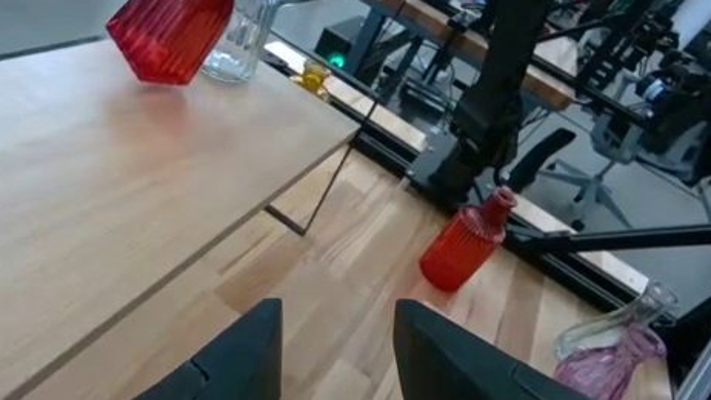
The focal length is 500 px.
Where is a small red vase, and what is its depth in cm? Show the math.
Pixel: (467, 243)
Endpoints: (431, 283), (510, 192)
Apparent span = sqrt((510 - 431)**2 + (283 - 192)**2) = 121 px
Real span ~ 13.4 cm
Distance from the camera = focal length * real span / apparent span = 500 * 13.4 / 121 = 55.4 cm
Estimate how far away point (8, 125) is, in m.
0.29
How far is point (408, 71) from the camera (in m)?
2.81
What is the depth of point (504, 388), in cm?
6.6
